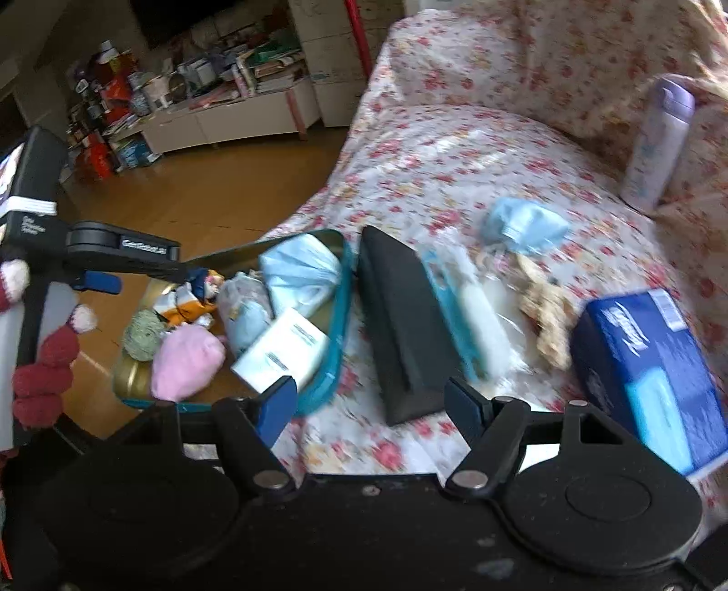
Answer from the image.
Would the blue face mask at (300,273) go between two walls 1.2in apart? No.
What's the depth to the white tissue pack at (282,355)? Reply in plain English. Looking through the camera, the white tissue pack at (282,355) is about 26cm away.
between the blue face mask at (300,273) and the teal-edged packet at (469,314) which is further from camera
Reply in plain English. Of the blue face mask at (300,273) and the teal-edged packet at (469,314), the more remote from the camera is the blue face mask.
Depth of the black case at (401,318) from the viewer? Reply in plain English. The estimated depth of the black case at (401,318) from the camera is 23cm.
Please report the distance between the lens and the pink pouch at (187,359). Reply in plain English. The camera is separated from the pink pouch at (187,359) by 27cm.
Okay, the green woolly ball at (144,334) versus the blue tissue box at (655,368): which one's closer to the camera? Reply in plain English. From the camera's viewpoint, the closer of the green woolly ball at (144,334) and the blue tissue box at (655,368) is the blue tissue box.
